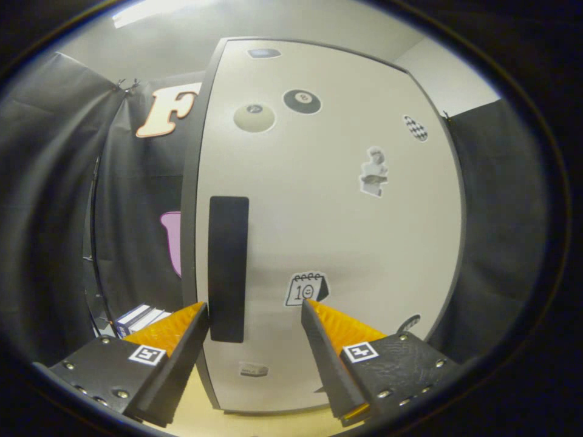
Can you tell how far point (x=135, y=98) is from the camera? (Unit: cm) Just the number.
52.7
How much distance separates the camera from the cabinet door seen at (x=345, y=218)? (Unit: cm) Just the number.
17.1
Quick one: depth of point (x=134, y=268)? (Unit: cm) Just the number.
53.4
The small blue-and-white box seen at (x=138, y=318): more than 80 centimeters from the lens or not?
No
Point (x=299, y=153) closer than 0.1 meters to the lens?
No
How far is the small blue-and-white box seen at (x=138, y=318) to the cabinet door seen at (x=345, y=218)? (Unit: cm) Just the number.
55.3
